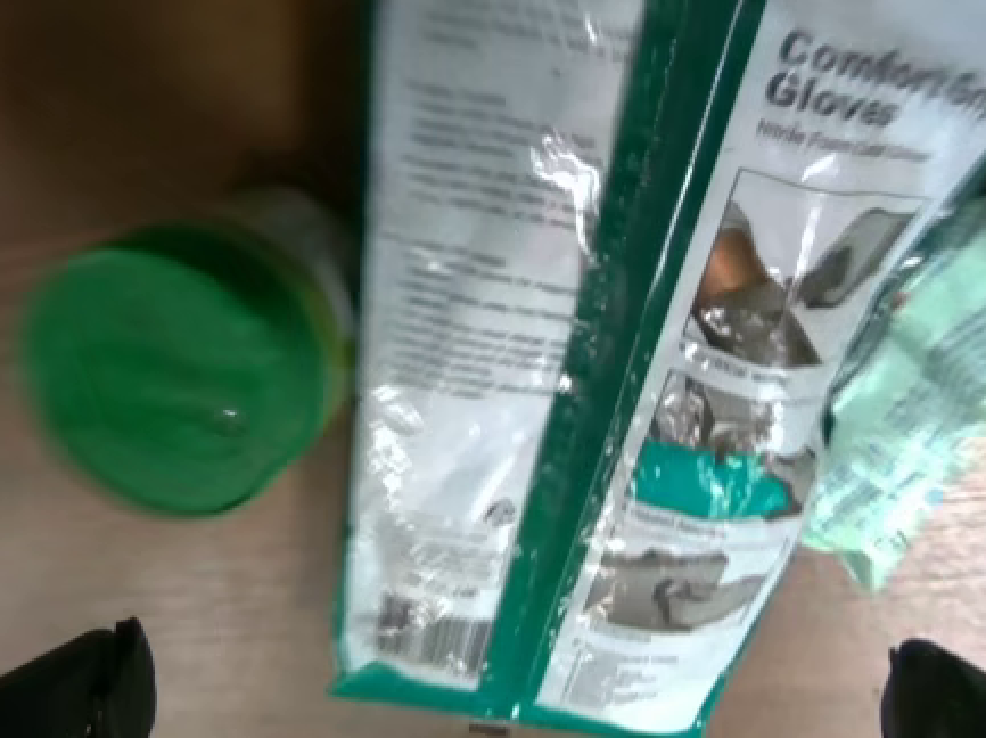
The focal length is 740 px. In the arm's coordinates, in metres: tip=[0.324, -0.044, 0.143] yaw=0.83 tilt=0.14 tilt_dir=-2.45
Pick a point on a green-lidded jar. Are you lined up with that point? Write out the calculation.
Green-lidded jar: pixel (190, 326)
Going straight down, the gripper lands at: (557, 388)
Offset right in the image ≈ -0.078 m
Offset up in the image ≈ 0.021 m
Image right, in the arm's axes = (cos(yaw), sin(yaw)) = (cos(0.83), sin(0.83)) = (0.675, 0.738)
Image up, in the arm's axes = (-sin(yaw), cos(yaw)) = (-0.738, 0.675)
Move = offset right × image right + offset up × image up = -0.078 × (0.675, 0.738) + 0.021 × (-0.738, 0.675) = (-0.068, -0.043) m
New position = tip + move = (0.324, -0.044) + (-0.068, -0.043) = (0.256, -0.087) m
Distance to move = √((-0.068)² + (-0.043)²) = 0.080 m
Lined up (within 0.02 m)? 0.080 ≥ 0.02, so no
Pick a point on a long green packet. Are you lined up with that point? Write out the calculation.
Long green packet: pixel (609, 329)
Going straight down, the gripper lands at: (557, 388)
Offset right in the image ≈ 0.012 m
Offset up in the image ≈ 0.016 m
Image right, in the arm's axes = (cos(yaw), sin(yaw)) = (cos(0.83), sin(0.83)) = (0.675, 0.738)
Image up, in the arm's axes = (-sin(yaw), cos(yaw)) = (-0.738, 0.675)
Move = offset right × image right + offset up × image up = 0.012 × (0.675, 0.738) + 0.016 × (-0.738, 0.675) = (-0.004, 0.020) m
New position = tip + move = (0.324, -0.044) + (-0.004, 0.020) = (0.320, -0.024) m
Distance to move = √((-0.004)² + 0.020²) = 0.02040 m
Lined up (within 0.02 m)? 0.02040 ≥ 0.02, so no
